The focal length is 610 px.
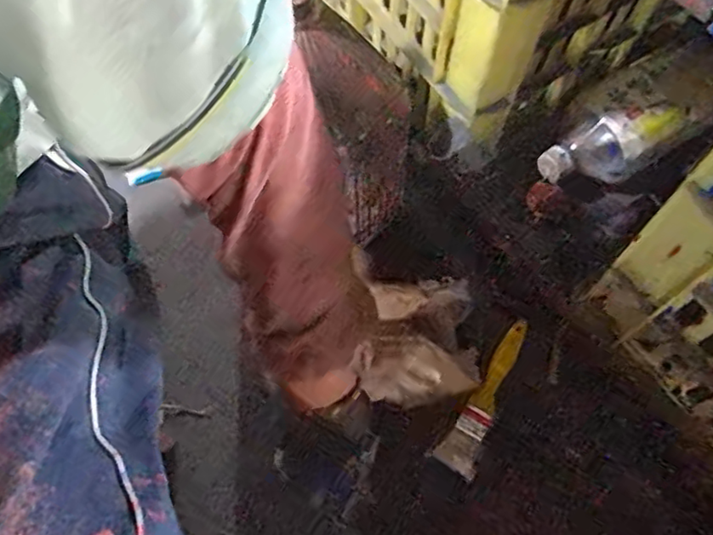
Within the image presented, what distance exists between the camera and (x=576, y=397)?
0.59 m

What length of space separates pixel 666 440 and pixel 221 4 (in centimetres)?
51.4

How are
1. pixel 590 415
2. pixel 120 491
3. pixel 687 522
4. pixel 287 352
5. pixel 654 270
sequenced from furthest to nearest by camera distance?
1. pixel 590 415
2. pixel 687 522
3. pixel 654 270
4. pixel 287 352
5. pixel 120 491

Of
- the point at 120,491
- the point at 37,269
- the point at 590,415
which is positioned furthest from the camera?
the point at 590,415

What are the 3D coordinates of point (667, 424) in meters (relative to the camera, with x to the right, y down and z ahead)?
(0.273, 0.138, 0.535)

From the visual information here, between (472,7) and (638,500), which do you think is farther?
(638,500)

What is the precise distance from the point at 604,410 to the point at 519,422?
8.5 centimetres

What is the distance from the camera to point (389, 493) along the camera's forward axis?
61.9cm

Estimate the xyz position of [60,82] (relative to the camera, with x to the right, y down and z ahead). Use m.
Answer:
(-0.104, -0.065, 0.214)

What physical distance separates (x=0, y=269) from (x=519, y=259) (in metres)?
0.46

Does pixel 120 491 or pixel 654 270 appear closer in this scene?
pixel 120 491

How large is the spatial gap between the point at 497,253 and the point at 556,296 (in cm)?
7.2

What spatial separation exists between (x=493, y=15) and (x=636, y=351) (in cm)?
31.6

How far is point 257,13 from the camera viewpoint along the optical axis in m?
0.24

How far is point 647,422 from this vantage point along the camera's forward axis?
549 mm

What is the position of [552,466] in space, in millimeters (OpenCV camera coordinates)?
(192, 195, 598)

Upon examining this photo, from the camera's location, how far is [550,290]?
23.61 inches

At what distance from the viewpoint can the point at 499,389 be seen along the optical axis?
63.7 centimetres

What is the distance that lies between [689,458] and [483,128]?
1.123 ft

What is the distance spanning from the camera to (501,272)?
62.1cm

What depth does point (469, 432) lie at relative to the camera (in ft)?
2.07

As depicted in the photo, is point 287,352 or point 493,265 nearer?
point 287,352

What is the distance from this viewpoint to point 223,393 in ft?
2.08
